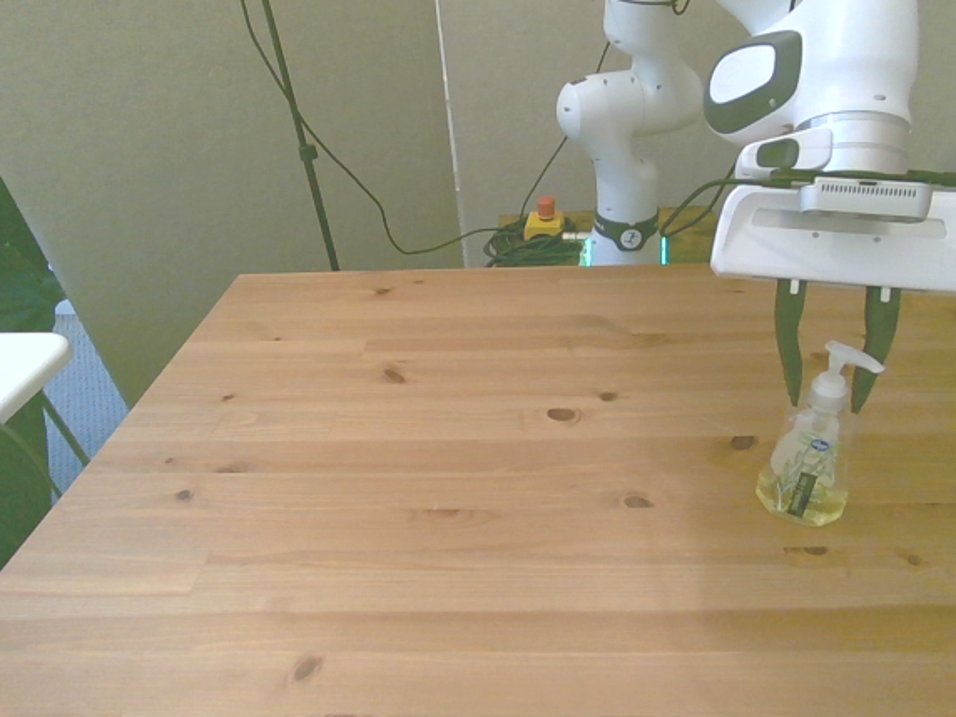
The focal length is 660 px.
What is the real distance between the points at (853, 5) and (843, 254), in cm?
18.8
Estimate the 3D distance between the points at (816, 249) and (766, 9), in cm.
32.0
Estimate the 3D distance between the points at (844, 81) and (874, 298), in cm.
16.7
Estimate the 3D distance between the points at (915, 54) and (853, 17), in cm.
5.4
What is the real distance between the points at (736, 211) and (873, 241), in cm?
10.4
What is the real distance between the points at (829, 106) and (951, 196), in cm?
11.3
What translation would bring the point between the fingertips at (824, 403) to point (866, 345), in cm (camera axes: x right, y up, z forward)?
2.6, 4.7, -1.4
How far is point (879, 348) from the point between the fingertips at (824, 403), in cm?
5.9
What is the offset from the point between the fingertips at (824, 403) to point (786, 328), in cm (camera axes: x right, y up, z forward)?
-3.0, 5.9, 0.1
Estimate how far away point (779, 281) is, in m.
0.523
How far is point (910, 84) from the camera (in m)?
0.499
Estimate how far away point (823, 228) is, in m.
0.512
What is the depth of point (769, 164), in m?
0.511
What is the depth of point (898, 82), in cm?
49.2
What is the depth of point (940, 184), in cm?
50.9
